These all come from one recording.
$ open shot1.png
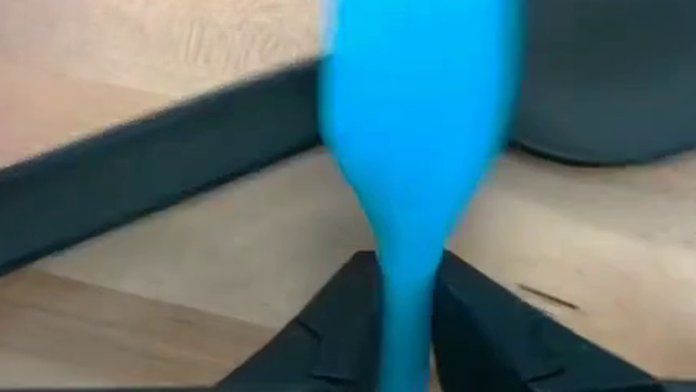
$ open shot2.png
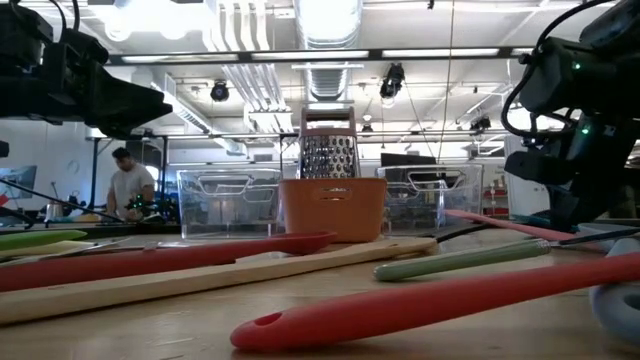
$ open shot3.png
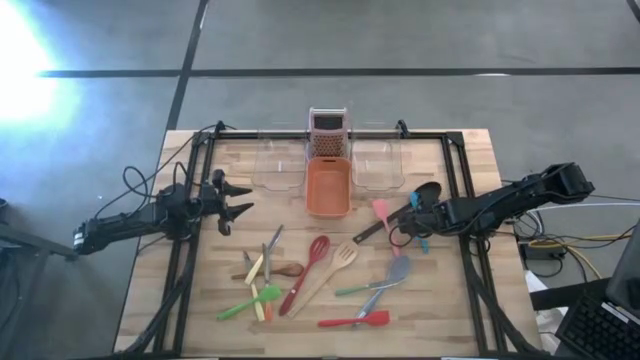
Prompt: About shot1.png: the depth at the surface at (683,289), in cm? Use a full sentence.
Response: The surface at (683,289) appears at a camera distance of 10.2 cm.

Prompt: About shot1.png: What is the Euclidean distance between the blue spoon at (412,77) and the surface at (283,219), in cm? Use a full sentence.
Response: In the real scene, the blue spoon at (412,77) and the surface at (283,219) are separated by 3.9 cm, point to point.

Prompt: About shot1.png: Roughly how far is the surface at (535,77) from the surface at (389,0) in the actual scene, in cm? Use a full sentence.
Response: distance from the surface at (535,77) to the surface at (389,0) is roughly 3.2 cm

